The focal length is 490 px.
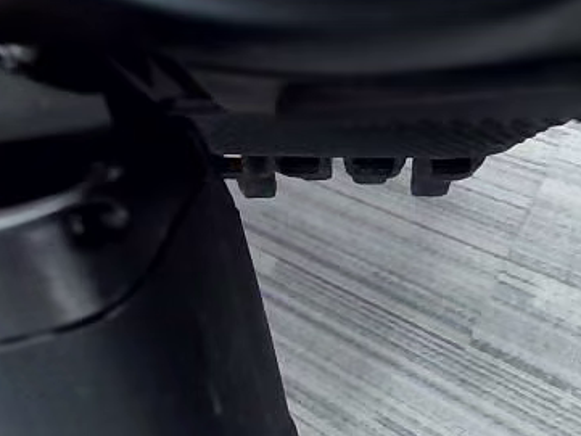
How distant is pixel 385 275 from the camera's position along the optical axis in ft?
2.03

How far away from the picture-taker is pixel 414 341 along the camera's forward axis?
1.901 feet

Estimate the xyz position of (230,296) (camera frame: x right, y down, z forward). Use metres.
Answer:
(-0.008, 0.011, 0.068)

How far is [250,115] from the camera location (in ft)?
0.22

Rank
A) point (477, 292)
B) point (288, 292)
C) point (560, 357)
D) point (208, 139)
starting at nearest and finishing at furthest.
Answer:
point (208, 139)
point (560, 357)
point (477, 292)
point (288, 292)

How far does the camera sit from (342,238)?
0.66 meters

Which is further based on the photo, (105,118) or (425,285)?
(425,285)

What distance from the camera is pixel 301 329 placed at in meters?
0.65

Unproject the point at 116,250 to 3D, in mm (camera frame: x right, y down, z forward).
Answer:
(-19, 4, 53)

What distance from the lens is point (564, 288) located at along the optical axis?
0.53m

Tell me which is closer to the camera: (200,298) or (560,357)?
(200,298)

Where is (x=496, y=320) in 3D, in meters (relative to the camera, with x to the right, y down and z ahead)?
(0.237, 0.119, 0.547)

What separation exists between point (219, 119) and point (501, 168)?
0.59 m

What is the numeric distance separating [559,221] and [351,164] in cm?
53.6

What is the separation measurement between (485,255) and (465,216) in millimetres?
53

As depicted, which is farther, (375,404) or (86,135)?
(375,404)

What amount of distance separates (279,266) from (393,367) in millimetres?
214

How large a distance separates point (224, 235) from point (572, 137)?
602 millimetres

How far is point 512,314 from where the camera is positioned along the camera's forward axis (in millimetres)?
541

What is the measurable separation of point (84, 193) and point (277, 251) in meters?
0.65

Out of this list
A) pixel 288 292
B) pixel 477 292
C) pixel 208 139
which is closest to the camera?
pixel 208 139

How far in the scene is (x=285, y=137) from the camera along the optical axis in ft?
0.25

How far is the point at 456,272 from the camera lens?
58.2 cm
